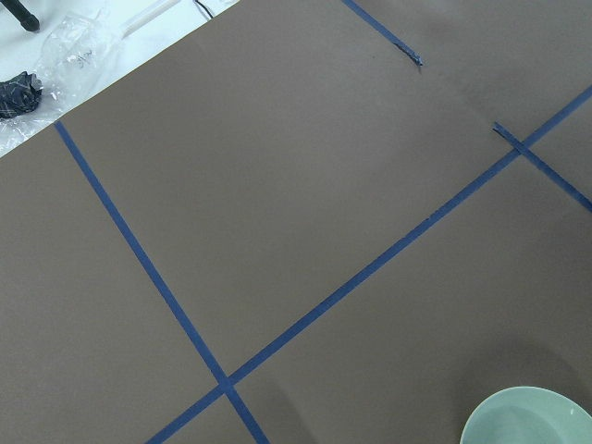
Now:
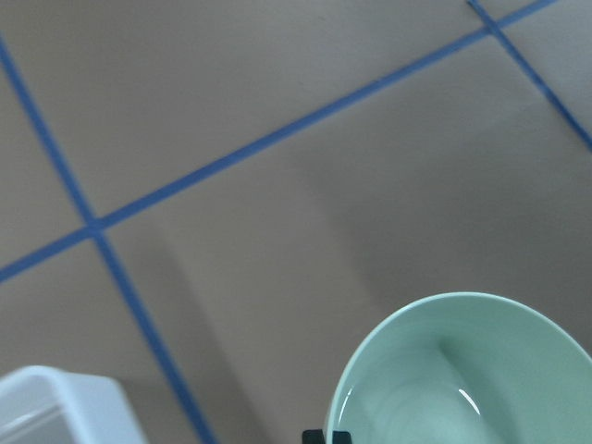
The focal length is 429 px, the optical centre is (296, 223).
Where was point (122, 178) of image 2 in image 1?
[238, 340]
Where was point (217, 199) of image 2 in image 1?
[315, 346]
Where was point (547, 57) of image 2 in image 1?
[575, 165]
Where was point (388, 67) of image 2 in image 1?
[434, 204]
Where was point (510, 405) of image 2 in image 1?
out of view
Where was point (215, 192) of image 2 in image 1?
[312, 340]
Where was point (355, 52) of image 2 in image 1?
[404, 196]
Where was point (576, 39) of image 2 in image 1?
out of view
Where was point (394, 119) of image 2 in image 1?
[448, 250]
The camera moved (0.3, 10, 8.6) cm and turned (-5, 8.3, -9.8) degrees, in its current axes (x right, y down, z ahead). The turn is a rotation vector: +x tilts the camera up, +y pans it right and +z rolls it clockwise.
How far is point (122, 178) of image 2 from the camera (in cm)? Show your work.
In image 1: (238, 340)
Lens distortion: small
Without the rotation = (238, 340) rotated by (5, -8.3, 9.8) degrees = (159, 287)
Disparity in y = 287 - 178 = 109 px
Pixels from centre = 287 - 223 = 64 px
Depth = (focal length · move down - pixels from centre · move ahead) / disparity = (429 · 10 - 64 · 8.6) / 109 = (4290 - 550.4) / 109 = 3739.6 / 109 = 34.3 cm
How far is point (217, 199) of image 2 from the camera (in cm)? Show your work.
In image 1: (315, 346)
Lens distortion: small
Without the rotation = (315, 346) rotated by (5, -8.3, 9.8) degrees = (235, 303)
Disparity in y = 303 - 199 = 104 px
Pixels from centre = 303 - 223 = 80 px
Depth = (focal length · move down - pixels from centre · move ahead) / disparity = (429 · 10 - 80 · 8.6) / 104 = (4290 - 688) / 104 = 3602 / 104 = 34.6 cm
